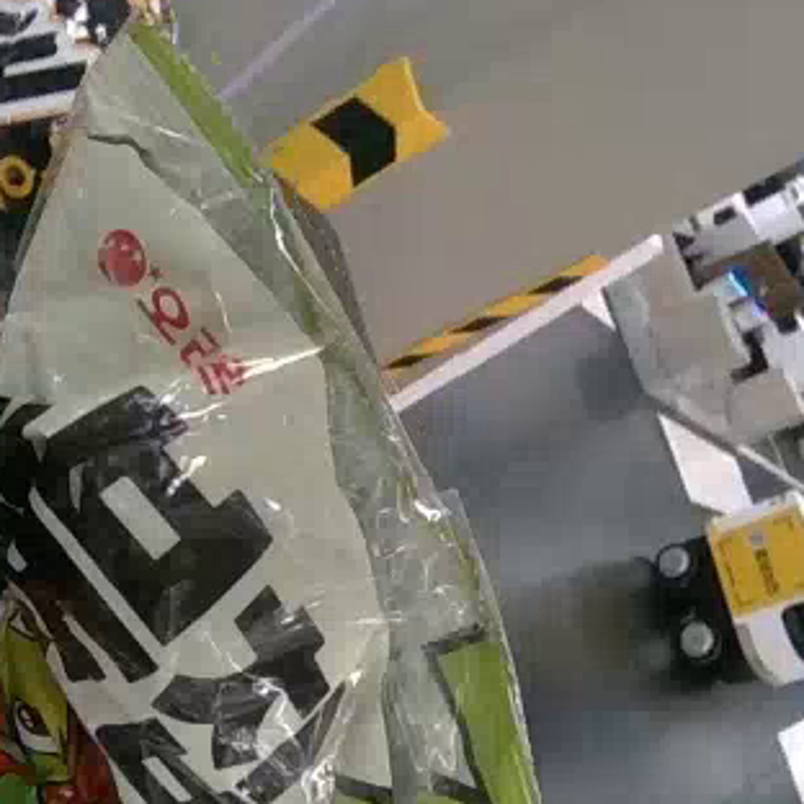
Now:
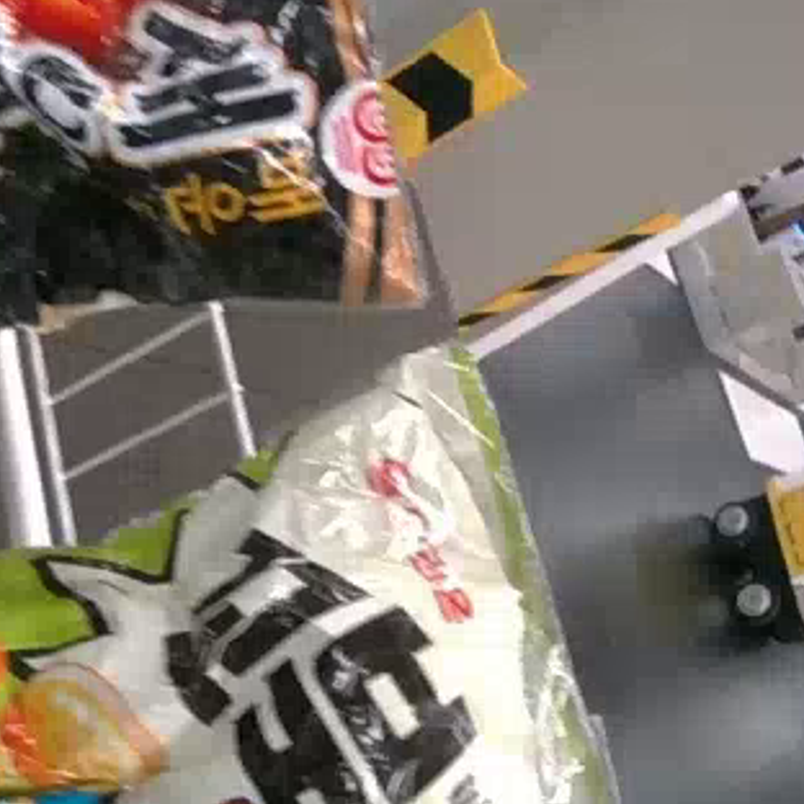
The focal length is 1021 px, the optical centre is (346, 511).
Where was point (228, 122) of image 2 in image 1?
[14, 94]
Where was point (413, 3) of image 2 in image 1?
[338, 50]
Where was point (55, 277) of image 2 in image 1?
out of view
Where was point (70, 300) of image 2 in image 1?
out of view
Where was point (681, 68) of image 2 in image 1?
[600, 114]
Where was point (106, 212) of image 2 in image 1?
out of view
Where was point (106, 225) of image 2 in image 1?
out of view
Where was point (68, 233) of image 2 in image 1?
out of view
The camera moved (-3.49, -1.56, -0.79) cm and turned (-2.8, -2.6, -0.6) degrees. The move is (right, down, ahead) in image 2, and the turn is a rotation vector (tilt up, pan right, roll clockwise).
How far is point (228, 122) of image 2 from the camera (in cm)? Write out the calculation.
In image 1: (14, 94)
Lens distortion: small
Corrected for the turn = (14, 94) rotated by (2.8, 2.6, 0.6) degrees = (63, 37)
Parallax in x = 63 - 228 = -165 px
Pixels from centre = 63 - 346 = -283 px
Depth = (focal length · move right - pixels from centre · move ahead) / parallax = (1021 · (-3.49) - (-283) · (-0.79)) / (-165) = (-3563.29 - 223.57) / (-165) = -3786.86 / (-165) = 23.0 cm
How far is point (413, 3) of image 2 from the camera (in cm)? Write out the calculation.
In image 1: (338, 50)
Lens distortion: small
Corrected for the turn = (338, 50) rotated by (2.8, 2.6, 0.6) degrees = (390, -12)
Parallax in x = 390 - 413 = -23 px
Pixels from centre = 390 - 346 = 44 px
Depth = (focal length · move right - pixels from centre · move ahead) / parallax = (1021 · (-3.49) - 44 · (-0.79)) / (-23) = (-3563.29 - (-34.76)) / (-23) = -3528.53 / (-23) = 153.4 cm
